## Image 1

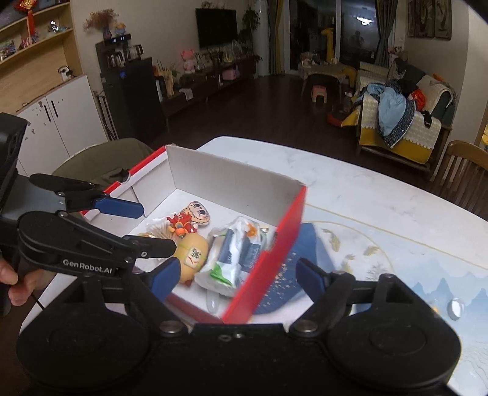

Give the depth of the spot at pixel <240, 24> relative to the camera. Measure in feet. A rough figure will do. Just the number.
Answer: 10
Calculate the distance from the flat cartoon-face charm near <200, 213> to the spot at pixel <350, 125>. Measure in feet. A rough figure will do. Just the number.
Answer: 6
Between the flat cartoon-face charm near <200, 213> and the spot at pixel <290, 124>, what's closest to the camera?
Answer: flat cartoon-face charm near <200, 213>
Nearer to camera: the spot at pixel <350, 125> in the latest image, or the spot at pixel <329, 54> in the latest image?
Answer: spot at pixel <350, 125> in the latest image
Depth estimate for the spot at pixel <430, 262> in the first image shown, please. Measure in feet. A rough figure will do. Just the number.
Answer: 1
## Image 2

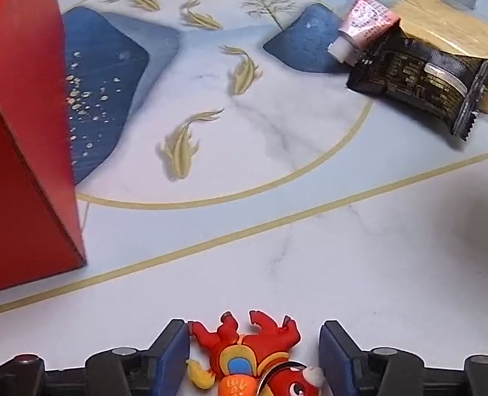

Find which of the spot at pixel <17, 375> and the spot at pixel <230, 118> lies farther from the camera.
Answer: spot at pixel <230, 118>
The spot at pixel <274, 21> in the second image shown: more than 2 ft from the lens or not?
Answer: No
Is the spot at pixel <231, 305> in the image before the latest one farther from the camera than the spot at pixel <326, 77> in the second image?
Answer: No
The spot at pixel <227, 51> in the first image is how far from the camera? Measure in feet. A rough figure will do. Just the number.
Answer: 10
